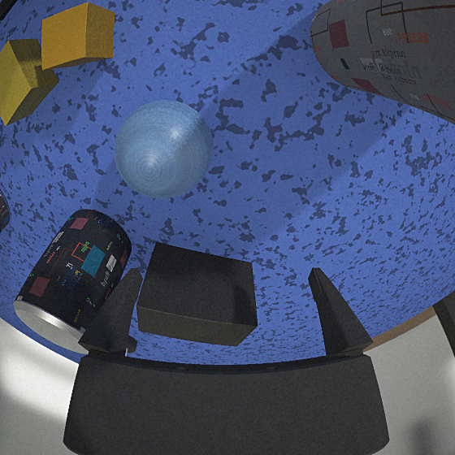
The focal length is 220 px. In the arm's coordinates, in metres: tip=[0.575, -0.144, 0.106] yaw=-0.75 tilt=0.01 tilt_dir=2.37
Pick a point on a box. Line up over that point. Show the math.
Box: pixel (197, 296)
Spot straight below the gripper: (225, 212)
Gap right in the picture ≈ -0.022 m
Gap up in the picture ≈ -0.047 m
Picture right, in the arm's axes = (cos(yaw), sin(yaw)) = (cos(-0.75), sin(-0.75)) = (0.732, -0.682)
Picture up, in the arm's axes = (-sin(yaw), cos(yaw)) = (0.682, 0.732)
Move = gap right · picture right + gap up · picture up = -0.022 · (0.732, -0.682) + (-0.047) · (0.682, 0.732) = (-0.048, -0.019) m
Target = tip + move = (0.575, -0.144) + (-0.048, -0.019) = (0.527, -0.163) m
Distance to move = √((-0.048)² + (-0.019)²) = 0.052 m
Lined up to begin with (within 0.02 m)? 0.052 ≥ 0.02, so no
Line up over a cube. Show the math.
Cube: pixel (79, 41)
Spot straight below the gripper: (225, 212)
Gap right in the picture ≈ -0.077 m
Gap up in the picture ≈ 0.136 m
Picture right, in the arm's axes = (cos(yaw), sin(yaw)) = (cos(-0.75), sin(-0.75)) = (0.732, -0.682)
Picture up, in the arm's axes = (-sin(yaw), cos(yaw)) = (0.682, 0.732)
Move = gap right · picture right + gap up · picture up = -0.077 · (0.732, -0.682) + 0.136 · (0.682, 0.732) = (0.036, 0.152) m
Target = tip + move = (0.575, -0.144) + (0.036, 0.152) = (0.611, 0.008) m
Distance to move = √(0.036² + 0.152²) = 0.156 m
Lined up to begin with (within 0.02 m)? 0.156 ≥ 0.02, so no
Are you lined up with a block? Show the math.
Block: pixel (32, 84)
Spot straight below the gripper: (225, 212)
Gap right in the picture ≈ -0.124 m
Gap up in the picture ≈ 0.124 m
Picture right, in the arm's axes = (cos(yaw), sin(yaw)) = (cos(-0.75), sin(-0.75)) = (0.732, -0.682)
Picture up, in the arm's axes = (-sin(yaw), cos(yaw)) = (0.682, 0.732)
Move = gap right · picture right + gap up · picture up = -0.124 · (0.732, -0.682) + 0.124 · (0.682, 0.732) = (-0.006, 0.175) m
Target = tip + move = (0.575, -0.144) + (-0.006, 0.175) = (0.569, 0.031) m
Distance to move = √((-0.006)² + 0.175²) = 0.175 m
Lined up (within 0.02 m)? 0.175 ≥ 0.02, so no
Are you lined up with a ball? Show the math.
Ball: pixel (163, 149)
Spot straight below the gripper: (225, 212)
Gap right in the picture ≈ -0.027 m
Gap up in the picture ≈ 0.073 m
Picture right, in the arm's axes = (cos(yaw), sin(yaw)) = (cos(-0.75), sin(-0.75)) = (0.732, -0.682)
Picture up, in the arm's axes = (-sin(yaw), cos(yaw)) = (0.682, 0.732)
Move = gap right · picture right + gap up · picture up = -0.027 · (0.732, -0.682) + 0.073 · (0.682, 0.732) = (0.030, 0.072) m
Target = tip + move = (0.575, -0.144) + (0.030, 0.072) = (0.605, -0.072) m
Distance to move = √(0.030² + 0.072²) = 0.078 m
Lined up (within 0.02 m)? 0.078 ≥ 0.02, so no
